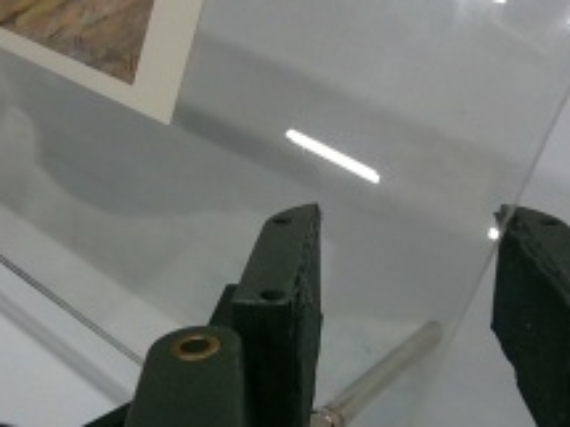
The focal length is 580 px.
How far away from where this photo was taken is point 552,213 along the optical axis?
187mm

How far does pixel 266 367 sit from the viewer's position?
7.7 cm

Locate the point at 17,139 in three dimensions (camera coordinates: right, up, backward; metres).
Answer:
(-0.105, 0.029, -0.243)

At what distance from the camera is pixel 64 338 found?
0.607 feet

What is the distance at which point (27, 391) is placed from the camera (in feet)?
0.57

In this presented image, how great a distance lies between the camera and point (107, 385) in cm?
17.3

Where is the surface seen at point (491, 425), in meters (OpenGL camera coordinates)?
(0.056, -0.057, -0.148)

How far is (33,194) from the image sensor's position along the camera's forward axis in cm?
22.6

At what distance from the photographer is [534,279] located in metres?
0.08

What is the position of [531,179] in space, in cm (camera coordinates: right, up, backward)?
(8.8, 1.2, -19.6)

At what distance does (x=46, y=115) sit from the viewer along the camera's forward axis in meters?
0.25

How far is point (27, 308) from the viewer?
194 mm

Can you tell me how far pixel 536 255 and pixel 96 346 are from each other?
14.1 cm
